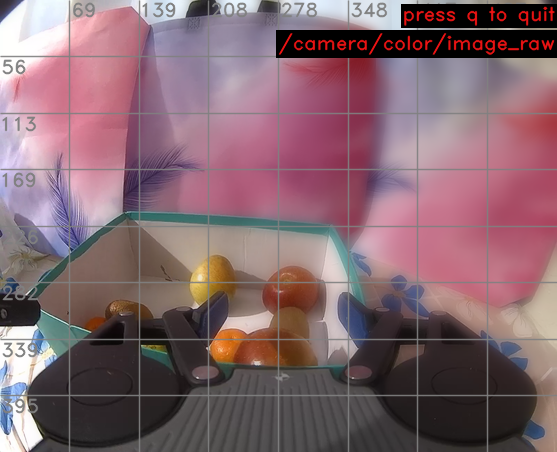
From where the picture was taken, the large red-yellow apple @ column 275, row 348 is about 18 centimetres away.
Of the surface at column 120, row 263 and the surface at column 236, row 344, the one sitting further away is the surface at column 120, row 263.
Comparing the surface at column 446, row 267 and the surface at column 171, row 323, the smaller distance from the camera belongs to the surface at column 171, row 323.
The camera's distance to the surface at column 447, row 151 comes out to 34 centimetres.
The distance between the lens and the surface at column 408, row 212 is 40 centimetres.
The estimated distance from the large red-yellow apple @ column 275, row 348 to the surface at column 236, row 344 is 7 centimetres.
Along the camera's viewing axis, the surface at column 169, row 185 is 39 centimetres out.
